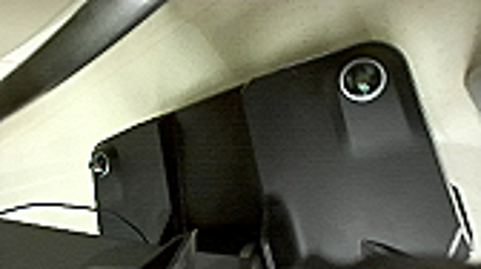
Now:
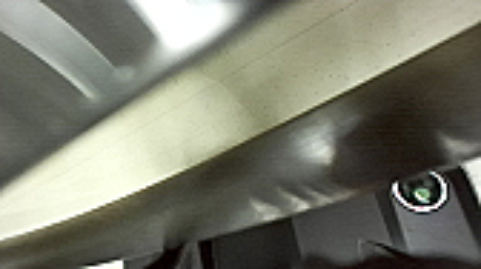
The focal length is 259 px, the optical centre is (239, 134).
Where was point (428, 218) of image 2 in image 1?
[367, 107]
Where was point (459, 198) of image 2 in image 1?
[396, 86]
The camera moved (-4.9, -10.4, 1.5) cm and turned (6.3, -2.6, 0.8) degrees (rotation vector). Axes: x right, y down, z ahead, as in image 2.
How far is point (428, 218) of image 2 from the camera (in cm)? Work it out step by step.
Match in image 1: (367, 107)
Lens distortion: small
With the camera's turn undone = (367, 107) rotated by (-6.3, 2.6, -0.8) degrees = (381, 133)
Parallax in y = 133 - 218 = -85 px
Pixels from centre = 133 - 134 = -1 px
Depth = (focal length · move down - pixels from centre · move ahead) / parallax = (259 · (-10.4) - (-1) · 1.5) / (-85) = (-2693.6 - (-1.5)) / (-85) = -2692.1 / (-85) = 31.7 cm
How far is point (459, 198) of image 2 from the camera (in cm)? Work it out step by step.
Match in image 1: (396, 86)
Lens distortion: small
With the camera's turn undone = (396, 86) rotated by (-6.3, 2.6, -0.8) degrees = (410, 112)
Parallax in y = 112 - 198 = -86 px
Pixels from centre = 112 - 134 = -22 px
Depth = (focal length · move down - pixels from centre · move ahead) / parallax = (259 · (-10.4) - (-22) · 1.5) / (-86) = (-2693.6 - (-33)) / (-86) = -2660.6 / (-86) = 30.9 cm
